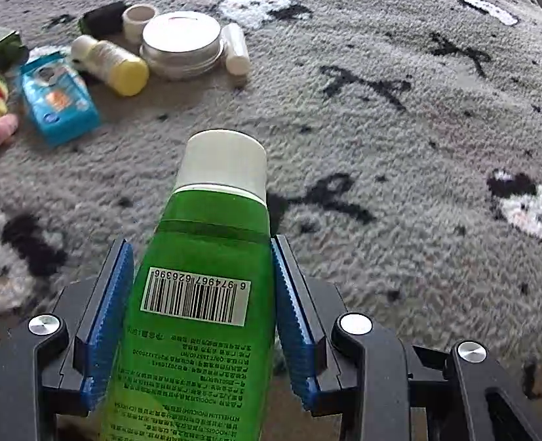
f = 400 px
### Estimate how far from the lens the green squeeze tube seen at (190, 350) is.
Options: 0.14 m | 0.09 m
0.09 m

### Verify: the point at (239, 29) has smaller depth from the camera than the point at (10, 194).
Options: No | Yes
No

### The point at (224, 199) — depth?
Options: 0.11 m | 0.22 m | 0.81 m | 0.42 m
0.11 m

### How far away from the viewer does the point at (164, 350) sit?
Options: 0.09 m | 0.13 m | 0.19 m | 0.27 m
0.09 m

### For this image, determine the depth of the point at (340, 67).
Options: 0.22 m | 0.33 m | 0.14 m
0.33 m

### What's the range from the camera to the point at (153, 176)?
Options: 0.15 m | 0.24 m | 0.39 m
0.24 m

